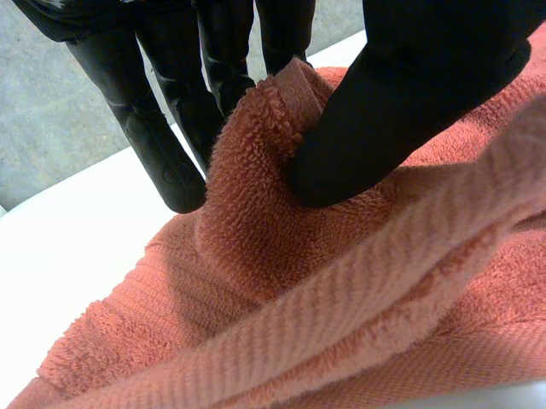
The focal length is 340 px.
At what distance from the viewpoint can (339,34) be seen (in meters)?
0.656

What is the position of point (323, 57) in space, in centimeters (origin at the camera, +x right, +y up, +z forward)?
(9.2, 27.7, 61.6)

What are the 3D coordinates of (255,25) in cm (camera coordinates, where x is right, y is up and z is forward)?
(-3.3, 33.3, 60.7)

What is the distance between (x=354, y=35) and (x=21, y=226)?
665 mm

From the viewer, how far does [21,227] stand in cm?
47.2

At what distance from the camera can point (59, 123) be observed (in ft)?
1.910

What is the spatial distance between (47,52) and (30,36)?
1.13 inches

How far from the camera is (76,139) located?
0.601 m

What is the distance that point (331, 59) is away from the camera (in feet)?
1.925

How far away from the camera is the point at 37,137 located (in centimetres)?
58.2

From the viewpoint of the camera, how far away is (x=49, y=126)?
0.580 m

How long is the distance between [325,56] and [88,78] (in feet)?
1.372

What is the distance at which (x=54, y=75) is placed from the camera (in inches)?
21.74

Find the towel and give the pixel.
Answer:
(256, 196)
